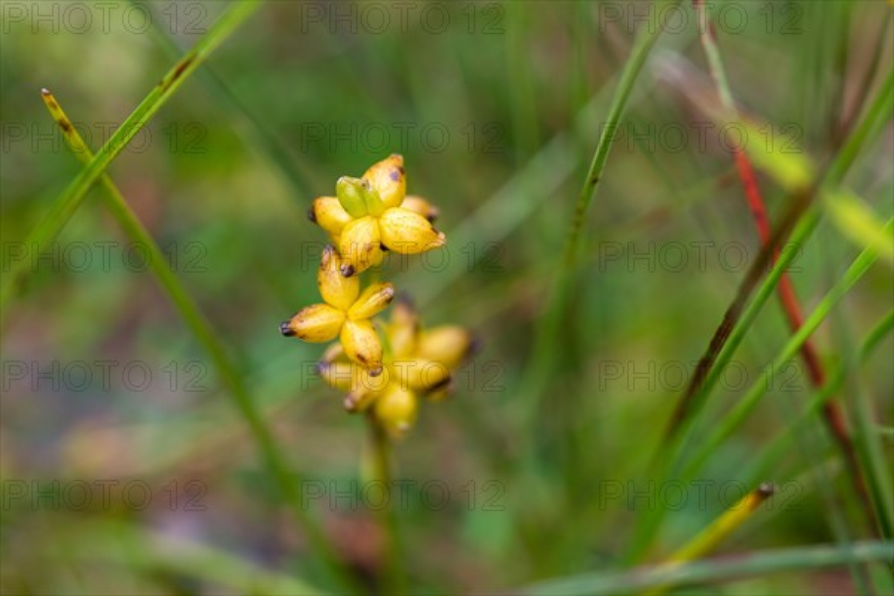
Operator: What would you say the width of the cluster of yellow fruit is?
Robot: 1.6 cm
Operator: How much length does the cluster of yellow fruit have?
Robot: 2.3 cm
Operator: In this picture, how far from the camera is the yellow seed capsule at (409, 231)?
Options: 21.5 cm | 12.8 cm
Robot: 12.8 cm
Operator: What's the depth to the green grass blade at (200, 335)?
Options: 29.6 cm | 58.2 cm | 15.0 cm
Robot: 15.0 cm
